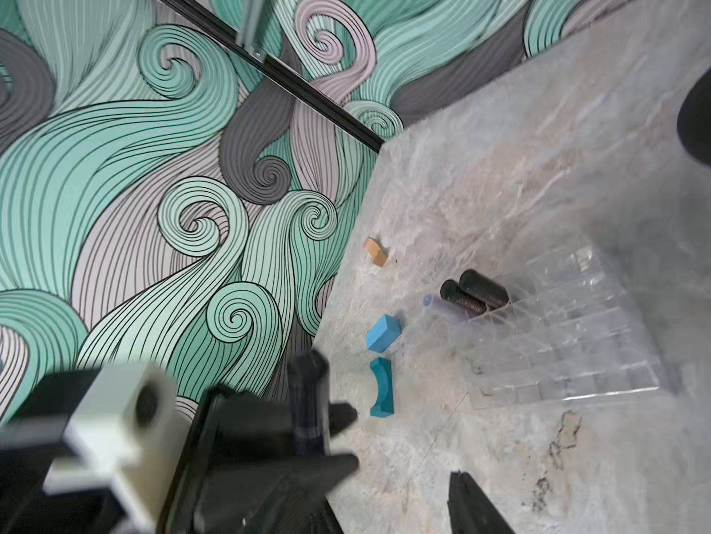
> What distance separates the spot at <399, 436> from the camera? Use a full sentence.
The camera sees the spot at <399, 436> at a depth of 39.8 centimetres.
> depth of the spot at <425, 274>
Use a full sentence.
In this image, the depth of the spot at <425, 274> is roughly 43.2 centimetres.
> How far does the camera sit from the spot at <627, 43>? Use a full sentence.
In this image, the depth of the spot at <627, 43> is roughly 27.1 centimetres.
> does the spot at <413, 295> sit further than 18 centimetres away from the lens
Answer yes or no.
Yes
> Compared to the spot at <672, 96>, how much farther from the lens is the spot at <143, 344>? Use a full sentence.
With the spot at <672, 96> set to zero depth, the spot at <143, 344> sits at 36.5 centimetres.
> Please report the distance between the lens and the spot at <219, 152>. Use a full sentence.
The distance from the camera to the spot at <219, 152> is 66.9 centimetres.
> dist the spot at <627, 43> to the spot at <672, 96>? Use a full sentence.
The vector from the spot at <627, 43> to the spot at <672, 96> has a length of 7.9 centimetres.
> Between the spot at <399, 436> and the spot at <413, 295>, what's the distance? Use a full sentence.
The distance from the spot at <399, 436> to the spot at <413, 295> is 18.0 centimetres.
